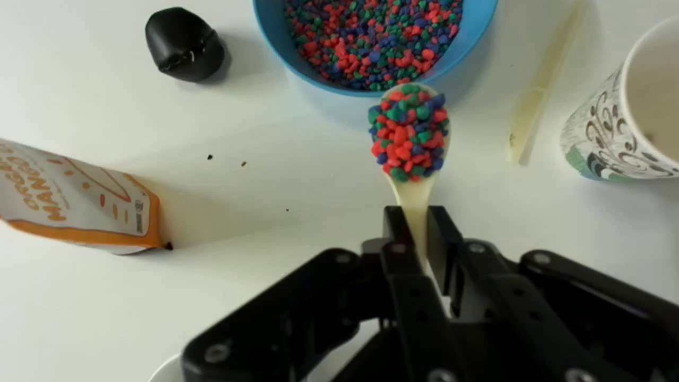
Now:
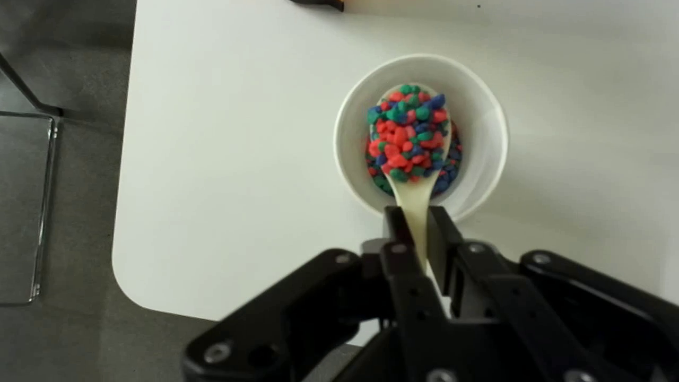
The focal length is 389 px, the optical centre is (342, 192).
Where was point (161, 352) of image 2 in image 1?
out of view
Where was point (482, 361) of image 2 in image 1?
on the gripper
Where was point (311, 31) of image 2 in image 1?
[149, 270]
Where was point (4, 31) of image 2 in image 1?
out of view
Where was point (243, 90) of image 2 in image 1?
[102, 344]
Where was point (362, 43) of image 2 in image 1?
[198, 268]
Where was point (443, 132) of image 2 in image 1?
moved
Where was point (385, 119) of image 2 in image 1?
moved
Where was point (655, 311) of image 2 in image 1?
on the gripper
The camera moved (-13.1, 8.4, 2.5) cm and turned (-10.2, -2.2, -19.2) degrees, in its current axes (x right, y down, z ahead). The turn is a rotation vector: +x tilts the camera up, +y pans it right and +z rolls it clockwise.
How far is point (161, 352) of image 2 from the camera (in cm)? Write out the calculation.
Same point in image 1: out of view, so can't triangulate
Depth by eye ≈ 116.9 cm
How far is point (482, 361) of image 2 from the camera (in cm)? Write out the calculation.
Same point in image 1: it moves with the camera, so can't triangulate
Depth by eye ≈ 8.2 cm
